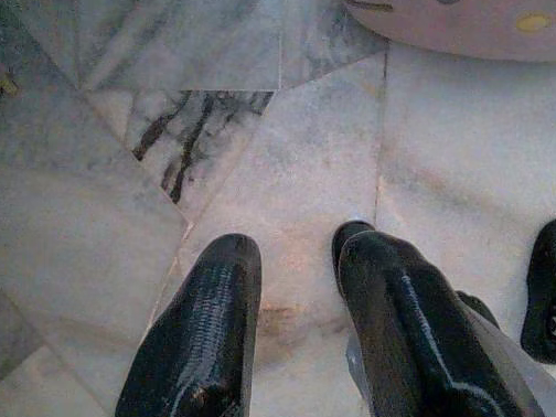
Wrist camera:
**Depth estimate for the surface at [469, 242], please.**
62.0 cm

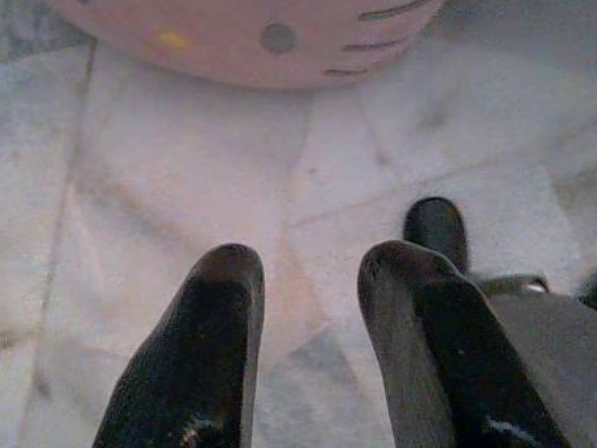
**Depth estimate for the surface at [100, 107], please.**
63.1 cm

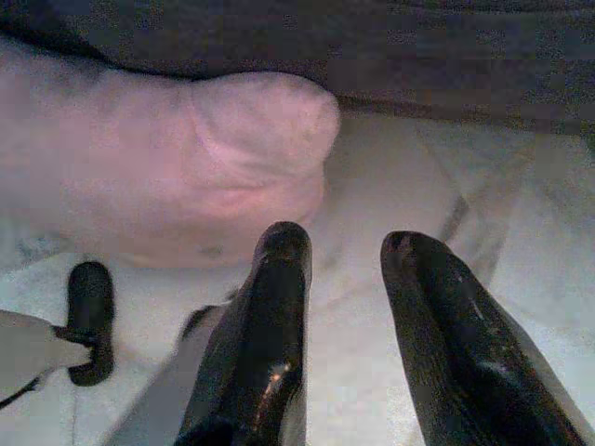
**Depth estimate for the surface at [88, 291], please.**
58.1 cm

